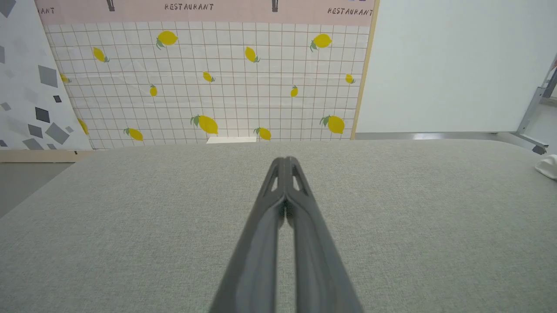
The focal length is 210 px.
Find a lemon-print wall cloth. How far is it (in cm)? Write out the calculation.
Location: (184, 81)
Edge pixels: (65, 82), (362, 73)
Size in the image = √((362 - 65)² + (82 - 73)²) = 297 px
Real size ≈ 127.6 cm
Depth = focal length × real size / size in the image = 210 × 127.6 / 297 = 90.2 cm
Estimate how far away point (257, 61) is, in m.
0.874
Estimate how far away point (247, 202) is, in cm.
31.4
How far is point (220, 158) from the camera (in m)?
0.432
